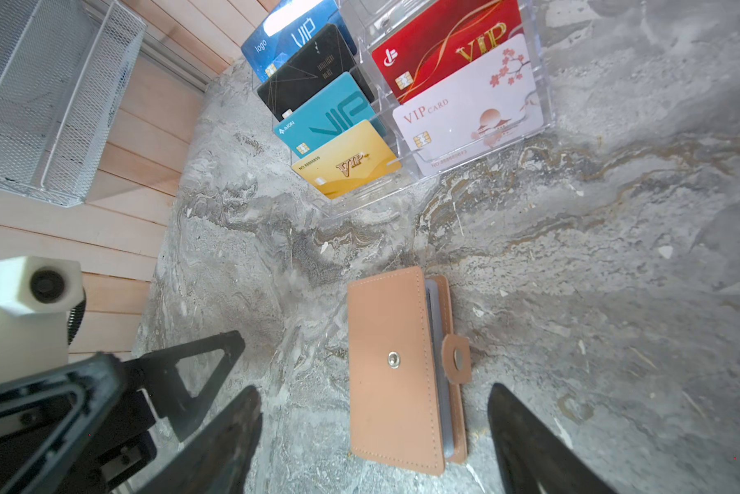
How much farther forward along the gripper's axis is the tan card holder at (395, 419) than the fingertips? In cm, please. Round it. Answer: 4 cm.
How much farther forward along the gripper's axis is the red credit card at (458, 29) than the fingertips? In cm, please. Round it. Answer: 14 cm.
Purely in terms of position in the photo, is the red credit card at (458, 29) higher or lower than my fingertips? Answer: Higher.
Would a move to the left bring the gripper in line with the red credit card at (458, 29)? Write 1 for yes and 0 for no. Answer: 0
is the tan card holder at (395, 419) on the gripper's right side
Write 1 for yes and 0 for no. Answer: 1
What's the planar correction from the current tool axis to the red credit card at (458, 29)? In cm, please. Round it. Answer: 6 cm to the right, 12 cm up.
